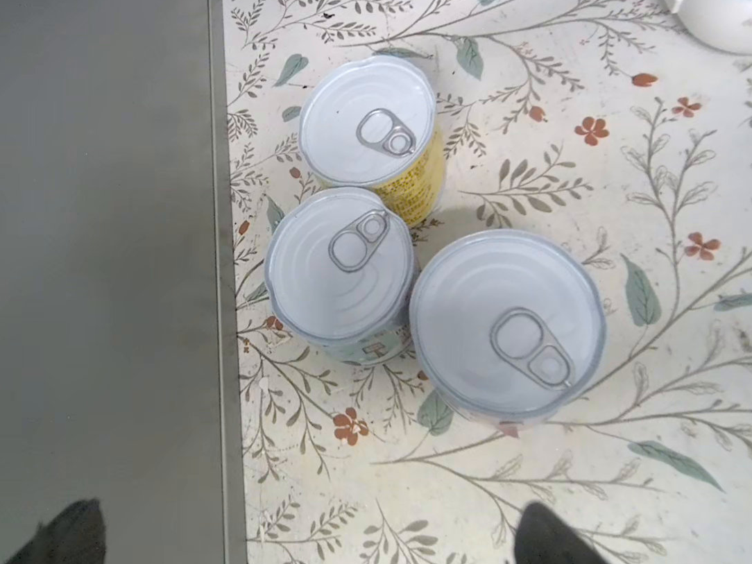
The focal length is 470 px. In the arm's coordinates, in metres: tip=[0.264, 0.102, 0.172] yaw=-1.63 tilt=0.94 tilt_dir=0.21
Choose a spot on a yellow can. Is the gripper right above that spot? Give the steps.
Yellow can: at (371, 141)
Going straight down, the gripper lands at: (413, 502)
Error right in the picture ≈ 0.004 m
Error up in the picture ≈ 0.160 m
Picture right, in the arm's axes = (cos(yaw), sin(yaw)) = (cos(-1.63), sin(-1.63)) = (-0.059, -0.998)
Picture up, in the arm's axes = (-sin(yaw), cos(yaw)) = (0.998, -0.059)
Move = error right × picture right + error up × picture up = 0.004 × (-0.059, -0.998) + 0.160 × (0.998, -0.059) = (0.159, -0.013) m
New position = tip + move = (0.264, 0.102) + (0.159, -0.013) = (0.423, 0.089) m
Length of the move = √(0.159² + (-0.013)²) = 0.160 m
Lined up (within 0.02 m)? 0.160 ≥ 0.02, so no
